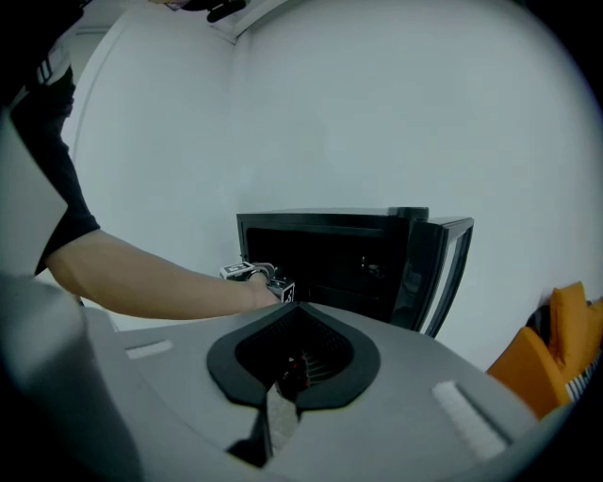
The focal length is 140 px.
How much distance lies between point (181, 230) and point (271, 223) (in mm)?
736

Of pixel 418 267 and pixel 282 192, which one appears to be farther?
pixel 282 192

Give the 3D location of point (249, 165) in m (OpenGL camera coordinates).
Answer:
(-0.322, 0.452, -0.800)

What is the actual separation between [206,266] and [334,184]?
905mm

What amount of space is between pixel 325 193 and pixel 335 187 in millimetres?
54

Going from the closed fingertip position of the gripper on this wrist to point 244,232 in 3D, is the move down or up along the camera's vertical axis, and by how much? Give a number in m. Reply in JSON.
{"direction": "up", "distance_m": 0.068}

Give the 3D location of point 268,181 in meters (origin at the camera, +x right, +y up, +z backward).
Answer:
(-0.187, 0.321, -0.763)

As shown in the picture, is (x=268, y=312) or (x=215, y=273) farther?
(x=215, y=273)

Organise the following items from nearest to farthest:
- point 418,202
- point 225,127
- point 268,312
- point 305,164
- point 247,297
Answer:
point 268,312, point 247,297, point 418,202, point 305,164, point 225,127

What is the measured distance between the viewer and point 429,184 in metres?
0.403

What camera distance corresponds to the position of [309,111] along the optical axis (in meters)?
0.553

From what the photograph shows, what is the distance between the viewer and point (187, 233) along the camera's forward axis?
0.707 metres

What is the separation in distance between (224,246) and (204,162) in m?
0.573

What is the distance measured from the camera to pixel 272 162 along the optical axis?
719 millimetres

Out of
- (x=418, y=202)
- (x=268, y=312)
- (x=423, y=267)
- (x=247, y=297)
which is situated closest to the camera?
(x=268, y=312)

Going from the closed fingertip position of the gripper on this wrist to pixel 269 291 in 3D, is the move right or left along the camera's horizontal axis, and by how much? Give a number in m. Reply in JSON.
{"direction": "left", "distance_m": 0.058}

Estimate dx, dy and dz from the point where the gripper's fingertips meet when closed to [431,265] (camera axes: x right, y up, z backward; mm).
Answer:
(153, 22, -19)

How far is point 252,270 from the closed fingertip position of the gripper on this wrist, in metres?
0.209

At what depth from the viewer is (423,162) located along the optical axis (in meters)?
0.393

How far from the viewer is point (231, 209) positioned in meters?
0.935

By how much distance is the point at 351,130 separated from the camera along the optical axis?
0.494 m

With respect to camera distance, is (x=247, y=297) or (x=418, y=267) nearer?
(x=418, y=267)

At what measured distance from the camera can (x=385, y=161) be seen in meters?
0.466

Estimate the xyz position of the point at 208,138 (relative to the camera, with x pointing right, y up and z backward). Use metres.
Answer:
(-0.602, 0.646, -0.719)

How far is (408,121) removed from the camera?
374 mm

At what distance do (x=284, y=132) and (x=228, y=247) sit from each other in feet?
2.669

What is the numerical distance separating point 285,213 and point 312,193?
423 millimetres
